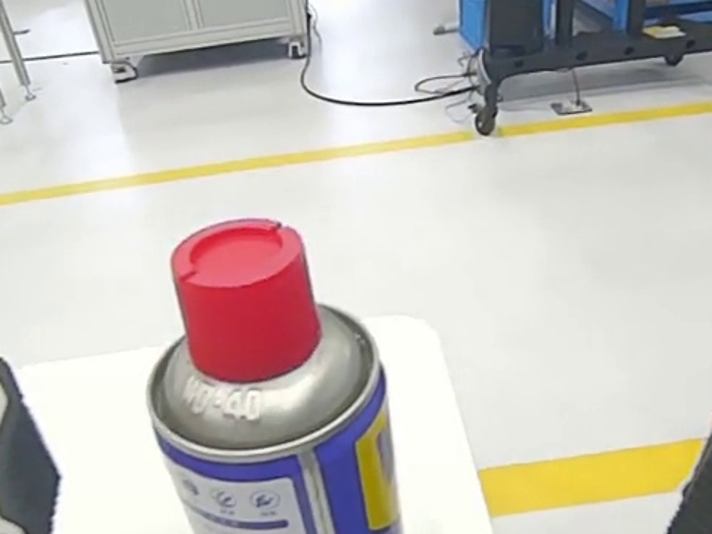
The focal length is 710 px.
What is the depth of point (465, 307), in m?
1.587
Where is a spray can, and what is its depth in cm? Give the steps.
Location: (282, 513)
Edge pixels: (177, 494), (395, 468)
Size in the image = √((395 - 177)² + (494 - 468)²) = 220 px
Physical size ≈ 5.7 cm
Distance = focal length · physical size / size in the image = 710 · 5.7 / 220 = 18.4 cm
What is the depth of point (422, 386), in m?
0.410
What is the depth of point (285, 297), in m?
0.163
